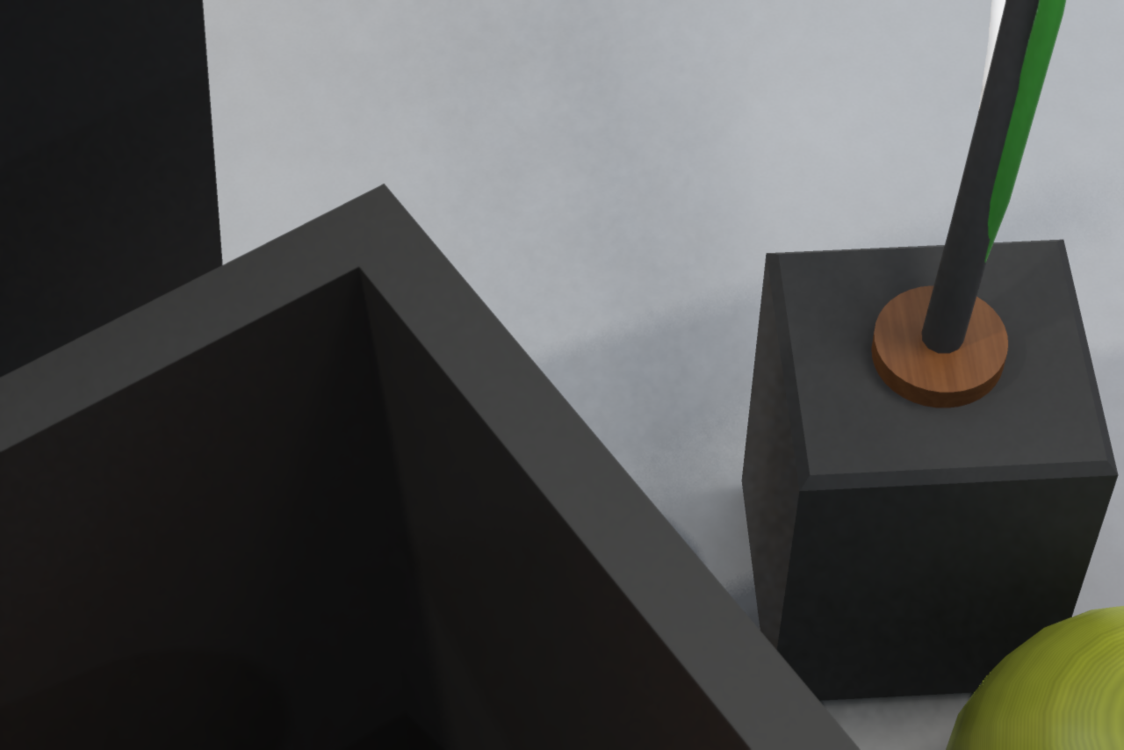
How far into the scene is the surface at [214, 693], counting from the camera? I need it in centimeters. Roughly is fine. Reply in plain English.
In camera coordinates, the surface at [214, 693] has a depth of 43 cm.
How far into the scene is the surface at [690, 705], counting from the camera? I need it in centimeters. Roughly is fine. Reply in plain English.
In camera coordinates, the surface at [690, 705] has a depth of 33 cm.
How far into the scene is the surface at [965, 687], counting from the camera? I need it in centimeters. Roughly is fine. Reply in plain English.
In camera coordinates, the surface at [965, 687] has a depth of 51 cm.
